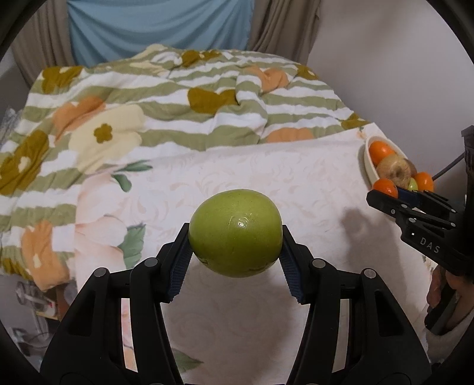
Is it wrong to say the mandarin at [385, 187] isn't to the left of the green apple?
No.
If you stuck a marker halfway between the mandarin at [385, 187] and the green apple, which side of the marker would the green apple be on, left or right?
Left.
